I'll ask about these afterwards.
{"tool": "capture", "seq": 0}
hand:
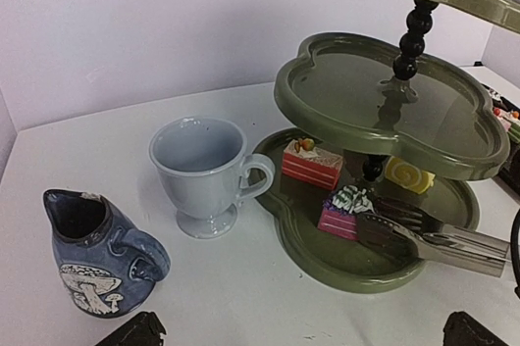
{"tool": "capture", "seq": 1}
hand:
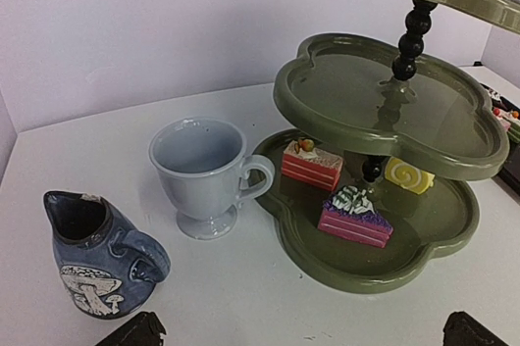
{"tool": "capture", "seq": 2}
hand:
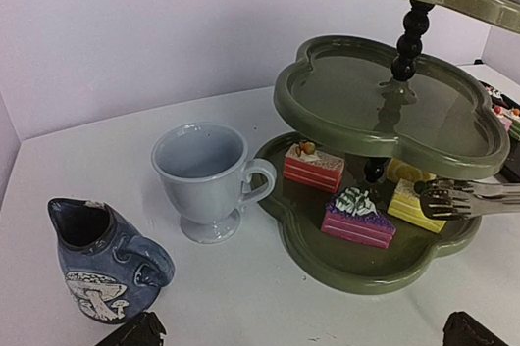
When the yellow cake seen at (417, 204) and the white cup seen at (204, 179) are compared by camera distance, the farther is the yellow cake.
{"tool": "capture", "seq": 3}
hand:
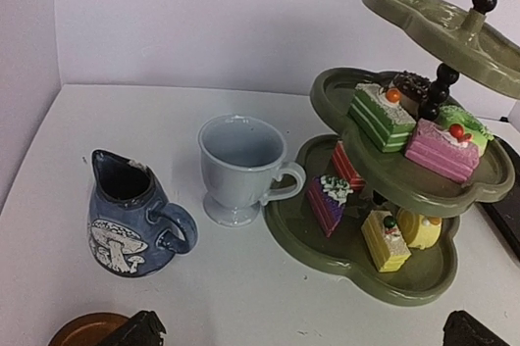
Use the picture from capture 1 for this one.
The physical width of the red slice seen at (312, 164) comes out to 4.0 cm.
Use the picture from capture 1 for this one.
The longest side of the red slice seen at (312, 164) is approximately 6.7 cm.
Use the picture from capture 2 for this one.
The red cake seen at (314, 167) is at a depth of 37.2 cm.
